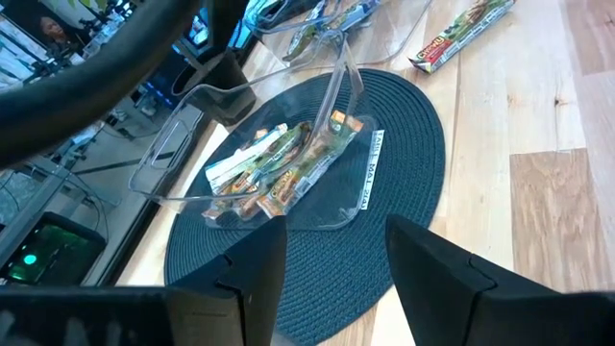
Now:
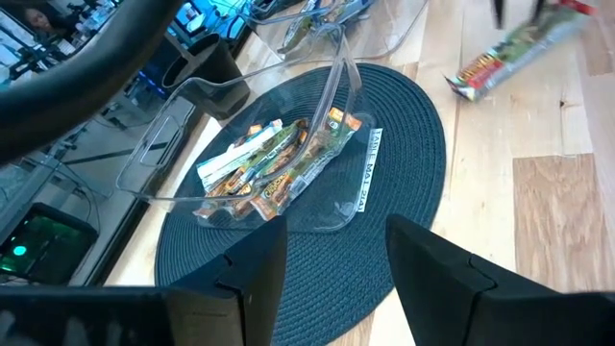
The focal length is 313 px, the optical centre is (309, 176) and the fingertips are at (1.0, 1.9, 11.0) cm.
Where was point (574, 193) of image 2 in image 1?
[568, 186]
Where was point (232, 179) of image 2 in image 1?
[238, 181]
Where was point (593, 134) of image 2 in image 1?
[586, 129]
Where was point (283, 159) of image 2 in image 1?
[288, 160]
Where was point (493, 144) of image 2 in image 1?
[491, 142]
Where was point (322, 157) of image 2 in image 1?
[326, 157]
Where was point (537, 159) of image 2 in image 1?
[533, 155]
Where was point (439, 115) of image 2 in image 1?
[439, 116]
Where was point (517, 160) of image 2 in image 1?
[514, 156]
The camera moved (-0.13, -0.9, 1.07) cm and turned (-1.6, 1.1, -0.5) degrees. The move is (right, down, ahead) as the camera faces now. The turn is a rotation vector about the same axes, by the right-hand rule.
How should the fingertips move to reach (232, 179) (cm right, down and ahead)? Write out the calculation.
Same point in image 1: (238, 181)
Lens distortion: small
Without the rotation = (238, 181) rotated by (1.6, -1.1, 0.5) degrees = (232, 172)
Shift in y = 172 - 179 = -7 px, too small to triangulate
Depth by eye: about 35.9 cm
Right of the camera: about -9.0 cm
Down from the camera: about 0.3 cm
Offset = (right, down, depth) - fingertips = (-9.0, 0.3, 35.9) - (1.0, 1.9, 11.0) = (-10.0, -1.6, 24.9) cm
Would closing now pinch that exact spot? no
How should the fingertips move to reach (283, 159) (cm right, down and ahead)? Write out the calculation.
Same point in image 1: (288, 160)
Lens distortion: small
Without the rotation = (288, 160) rotated by (1.6, -1.1, 0.5) degrees = (282, 151)
Shift in y = 151 - 159 = -8 px, too small to triangulate
Depth by eye: about 33.9 cm
Right of the camera = (x - centre x) * depth / focal length = (283 - 309) * 33.9 / 313 = -2.8 cm
Down from the camera = (y - centre y) * depth / focal length = (159 - 176) * 33.9 / 313 = -1.8 cm
Offset = (right, down, depth) - fingertips = (-2.8, -1.8, 33.9) - (1.0, 1.9, 11.0) = (-3.8, -3.7, 22.9) cm
Would closing now pinch that exact spot? no
